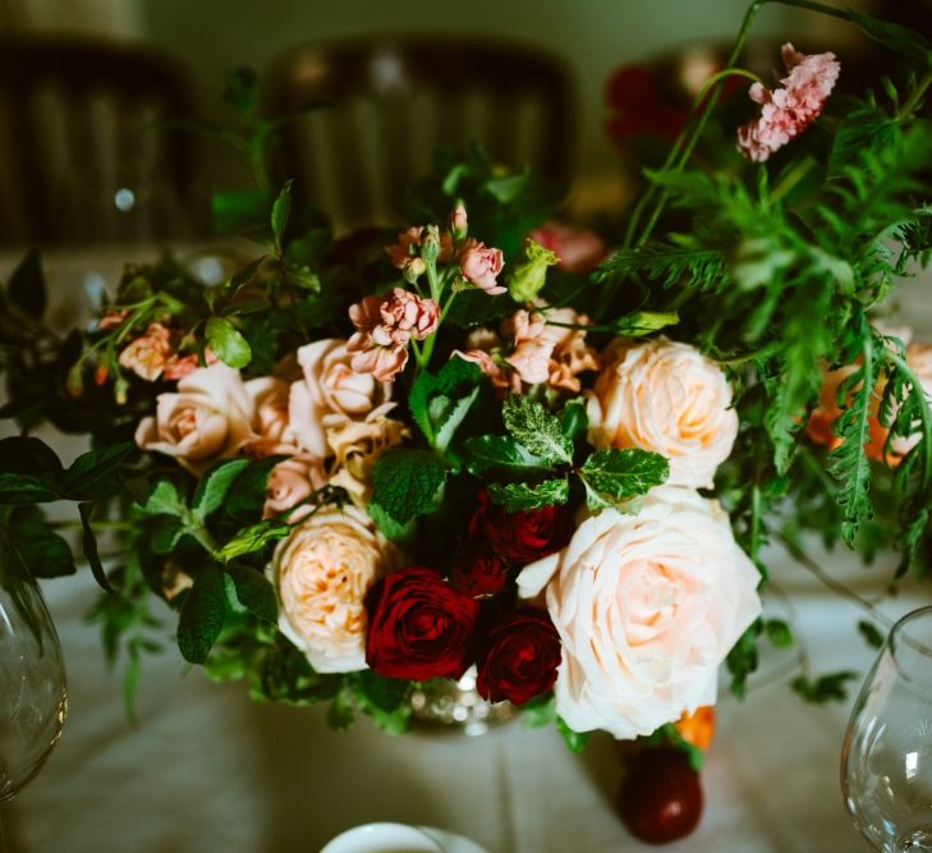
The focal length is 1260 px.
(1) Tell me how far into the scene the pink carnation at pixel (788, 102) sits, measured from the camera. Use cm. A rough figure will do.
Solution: Its depth is about 52 centimetres.
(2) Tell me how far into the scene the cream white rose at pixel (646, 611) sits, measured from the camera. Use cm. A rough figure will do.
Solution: Its depth is about 52 centimetres.
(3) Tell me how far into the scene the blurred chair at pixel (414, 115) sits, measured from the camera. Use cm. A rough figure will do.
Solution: Its depth is about 187 centimetres.
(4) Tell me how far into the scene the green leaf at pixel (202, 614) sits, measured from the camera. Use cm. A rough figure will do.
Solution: Its depth is about 52 centimetres.
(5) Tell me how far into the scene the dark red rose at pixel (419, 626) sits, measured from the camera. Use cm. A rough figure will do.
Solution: Its depth is about 52 centimetres.
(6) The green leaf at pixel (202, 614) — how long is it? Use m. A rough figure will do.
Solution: It measures roughly 0.04 metres.
